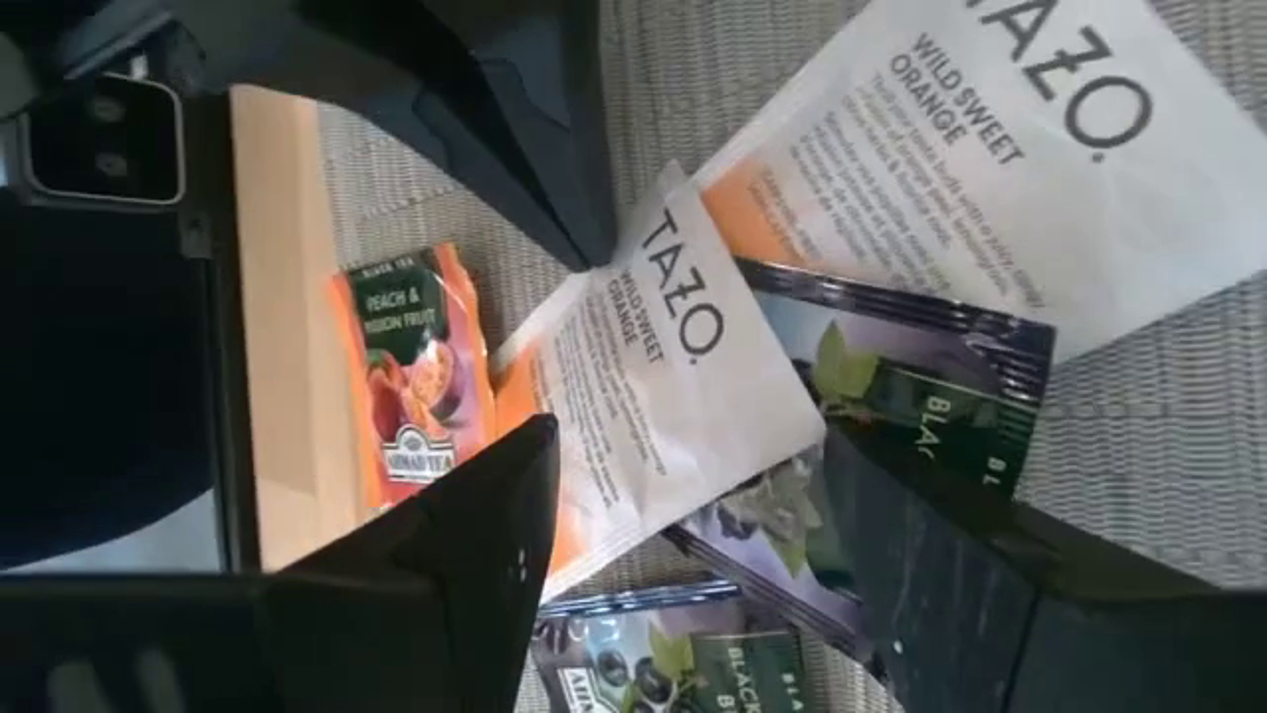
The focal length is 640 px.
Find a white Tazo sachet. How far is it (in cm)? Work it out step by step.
Location: (644, 355)
Edges: (558, 290), (690, 511)
Size in the image = √((690 - 558)² + (511 - 290)²) = 257 px
Real size ≈ 5.5 cm
Depth = focal length × real size / size in the image = 640 × 5.5 / 257 = 13.7 cm
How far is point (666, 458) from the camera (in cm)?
12.5
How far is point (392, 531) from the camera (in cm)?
6.7
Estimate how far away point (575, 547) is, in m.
0.14
